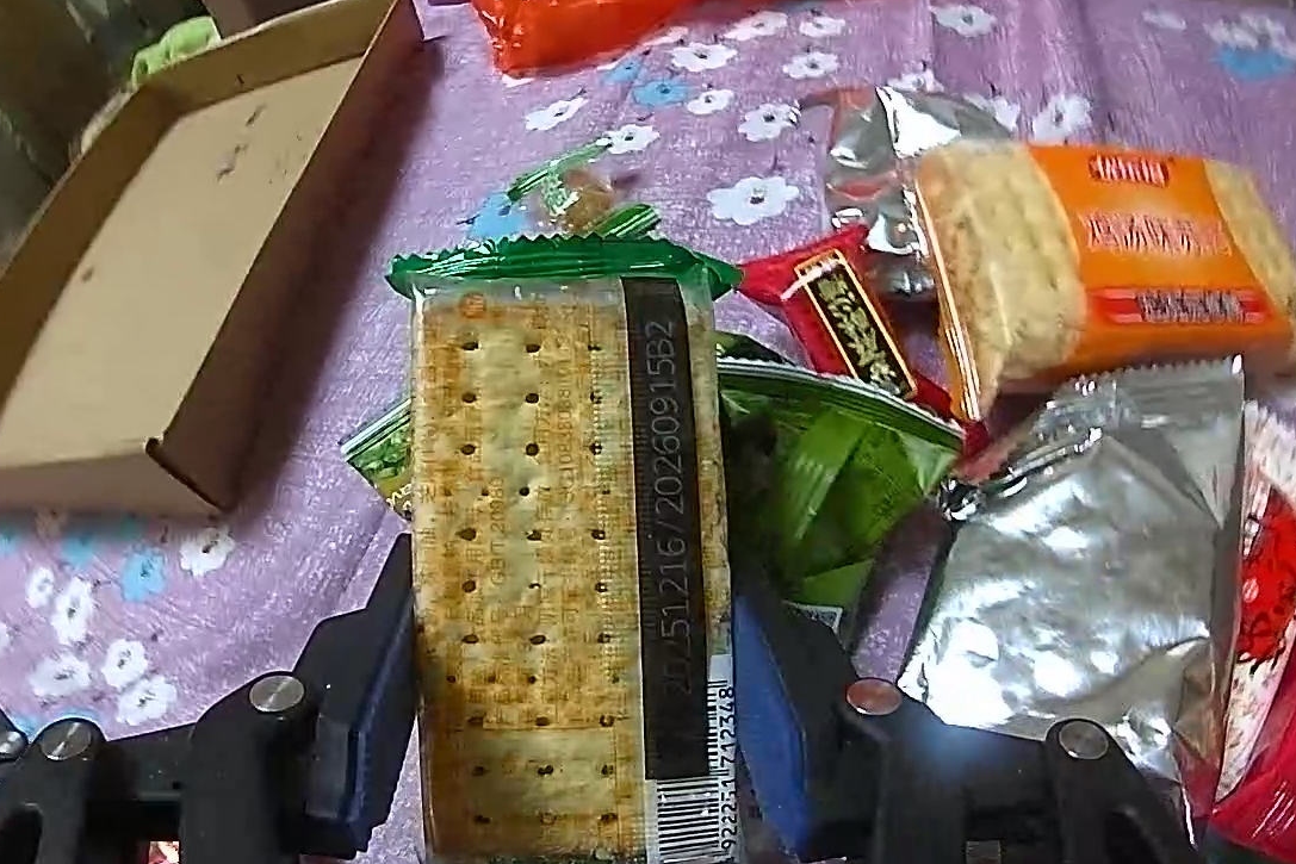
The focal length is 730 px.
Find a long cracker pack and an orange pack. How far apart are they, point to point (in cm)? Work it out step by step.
Long cracker pack: pixel (556, 471), depth ~ 10.3 cm
Orange pack: pixel (1116, 268), depth ~ 12.1 cm
Offset across the image ~ 12.2 cm
Depth offset = 12.1 - 10.3 = 1.8 cm
Distance = sqrt(offset across the image**2 + depth offset**2) = sqrt(12.2**2 + 1.8**2) = 12.3 cm
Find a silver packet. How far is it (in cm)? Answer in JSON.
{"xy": [1080, 566], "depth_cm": 9.7}
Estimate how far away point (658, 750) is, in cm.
9.2
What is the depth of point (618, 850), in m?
0.09
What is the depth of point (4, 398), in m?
0.29
